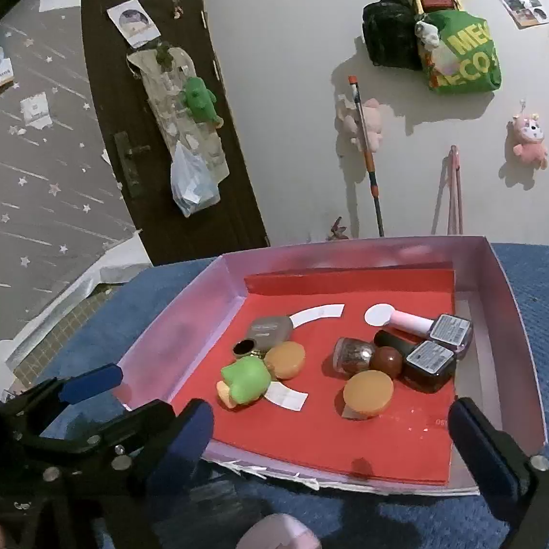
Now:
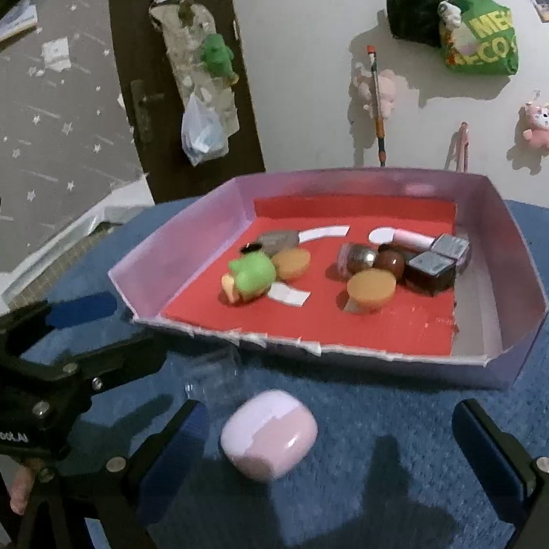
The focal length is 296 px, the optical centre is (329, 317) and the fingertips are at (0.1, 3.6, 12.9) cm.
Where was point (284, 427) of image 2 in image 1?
out of view
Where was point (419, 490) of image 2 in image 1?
out of view
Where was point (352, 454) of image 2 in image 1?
out of view
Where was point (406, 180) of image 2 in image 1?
[400, 246]
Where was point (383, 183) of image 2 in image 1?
[376, 251]
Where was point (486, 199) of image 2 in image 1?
[485, 261]
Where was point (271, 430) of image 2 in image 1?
out of view
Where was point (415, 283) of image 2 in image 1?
[414, 379]
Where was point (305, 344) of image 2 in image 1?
[303, 479]
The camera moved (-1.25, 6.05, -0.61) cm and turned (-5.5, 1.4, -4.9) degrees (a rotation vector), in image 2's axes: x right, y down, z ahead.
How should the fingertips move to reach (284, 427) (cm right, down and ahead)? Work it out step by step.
Same point in image 1: out of view, so can't triangulate
Estimated depth ≈ 14.1 cm
Right of the camera ≈ -2.3 cm
Down from the camera ≈ 5.6 cm
Offset = (right, down, depth) - fingertips = (-2.3, 5.6, 14.1) - (0.1, 3.6, 12.9) = (-2.4, 2.0, 1.2) cm
Between the fingers? no
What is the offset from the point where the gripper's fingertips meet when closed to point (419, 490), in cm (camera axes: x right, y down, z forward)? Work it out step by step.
Same point in image 1: out of view, so can't triangulate
Estimated depth ≈ 12.7 cm
Right of the camera ≈ 4.6 cm
Down from the camera ≈ 8.8 cm
Offset = (right, down, depth) - fingertips = (4.6, 8.8, 12.7) - (0.1, 3.6, 12.9) = (4.5, 5.2, -0.2) cm
Between the fingers? no
